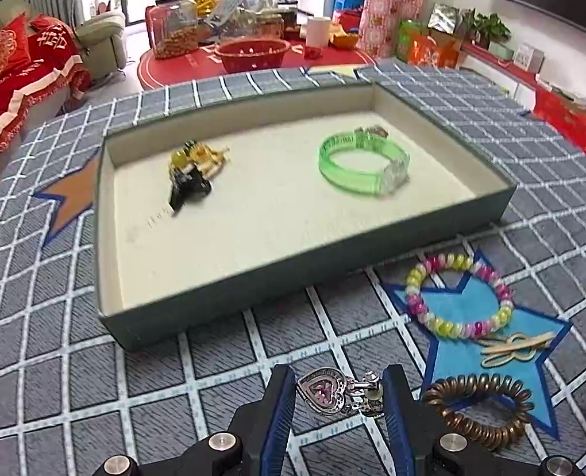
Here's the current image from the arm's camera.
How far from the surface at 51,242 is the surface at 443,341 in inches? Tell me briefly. Estimated: 11.6in.
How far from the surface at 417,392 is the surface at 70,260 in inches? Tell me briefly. Estimated: 9.7in.
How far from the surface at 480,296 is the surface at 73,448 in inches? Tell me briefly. Estimated: 10.0in.
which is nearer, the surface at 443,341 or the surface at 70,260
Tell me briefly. The surface at 443,341.
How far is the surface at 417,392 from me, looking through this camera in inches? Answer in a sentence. The camera is 6.2in from the surface at 417,392.
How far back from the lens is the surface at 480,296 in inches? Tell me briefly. About 7.8in from the camera.
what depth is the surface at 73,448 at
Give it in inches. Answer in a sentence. Its depth is about 5.3in.
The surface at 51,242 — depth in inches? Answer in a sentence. The surface at 51,242 sits about 9.5in away.
